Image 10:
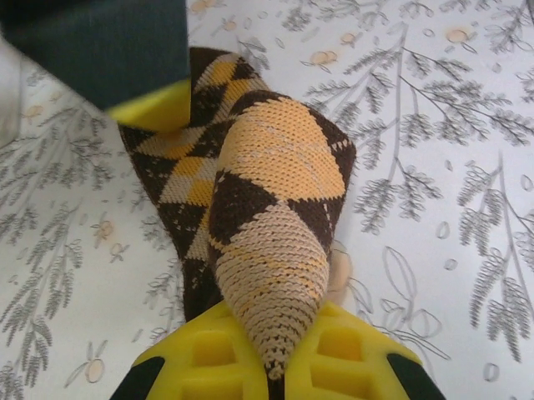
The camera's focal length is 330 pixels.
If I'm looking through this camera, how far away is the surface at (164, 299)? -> 5.4 inches
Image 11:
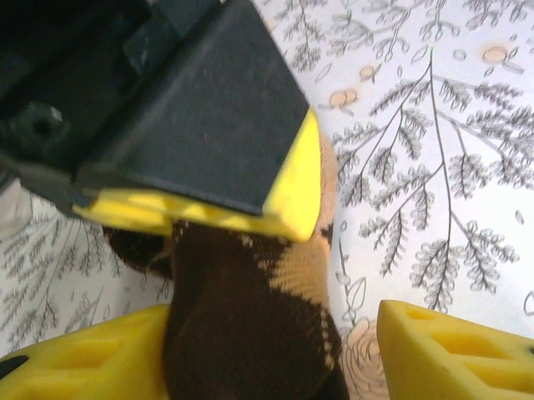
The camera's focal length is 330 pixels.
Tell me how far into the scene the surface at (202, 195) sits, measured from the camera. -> 2.6 inches
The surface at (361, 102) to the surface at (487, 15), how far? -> 2.8 inches
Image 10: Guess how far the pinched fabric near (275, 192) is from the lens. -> 3.2 inches
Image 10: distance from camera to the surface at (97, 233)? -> 6.4 inches
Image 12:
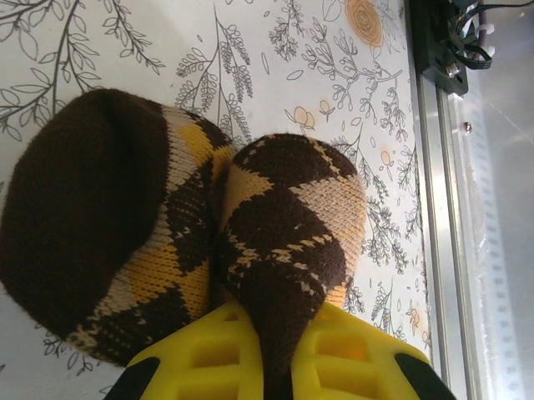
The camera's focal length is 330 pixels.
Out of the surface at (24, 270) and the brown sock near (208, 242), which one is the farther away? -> the brown sock near (208, 242)
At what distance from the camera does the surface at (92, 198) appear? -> 3.1 inches
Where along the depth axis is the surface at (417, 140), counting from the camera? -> 9.0 inches
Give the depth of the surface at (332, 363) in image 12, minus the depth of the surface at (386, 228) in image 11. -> -2.6 inches
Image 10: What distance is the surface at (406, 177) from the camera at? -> 5.4 inches
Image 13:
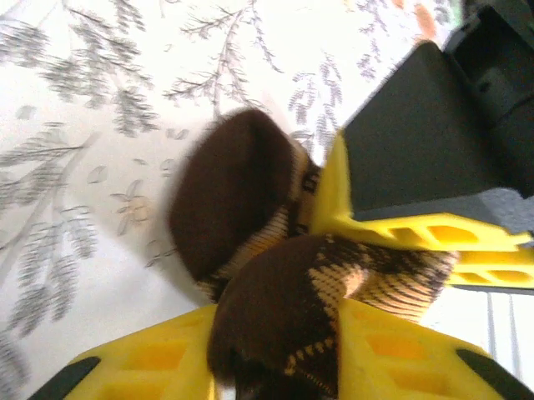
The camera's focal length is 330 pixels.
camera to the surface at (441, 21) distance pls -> 11.1 inches
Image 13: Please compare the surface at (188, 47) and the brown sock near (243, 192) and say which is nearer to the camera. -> the brown sock near (243, 192)
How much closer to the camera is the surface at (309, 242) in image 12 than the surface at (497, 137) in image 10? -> 2.0 inches
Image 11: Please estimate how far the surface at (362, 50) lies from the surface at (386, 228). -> 4.0 inches
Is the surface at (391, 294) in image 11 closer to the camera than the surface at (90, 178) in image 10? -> yep
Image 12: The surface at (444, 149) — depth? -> 9.9 inches
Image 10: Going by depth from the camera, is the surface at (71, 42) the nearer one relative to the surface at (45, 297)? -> yep
